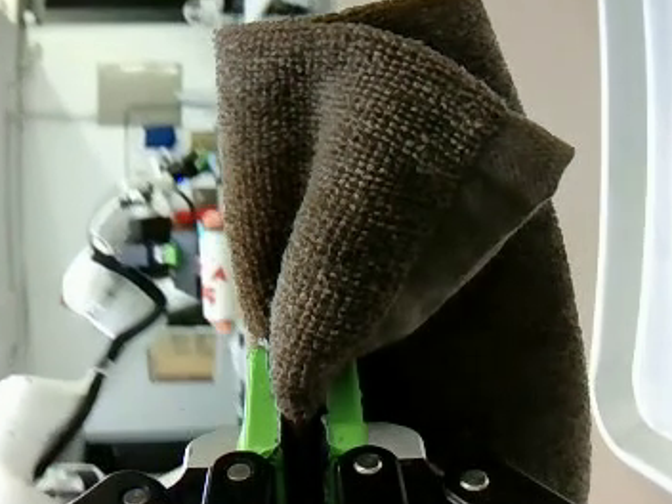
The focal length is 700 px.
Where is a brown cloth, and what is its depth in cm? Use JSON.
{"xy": [394, 174], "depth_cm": 11.6}
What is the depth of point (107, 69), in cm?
575.1
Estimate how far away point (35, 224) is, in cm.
565.9
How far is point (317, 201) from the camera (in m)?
0.122
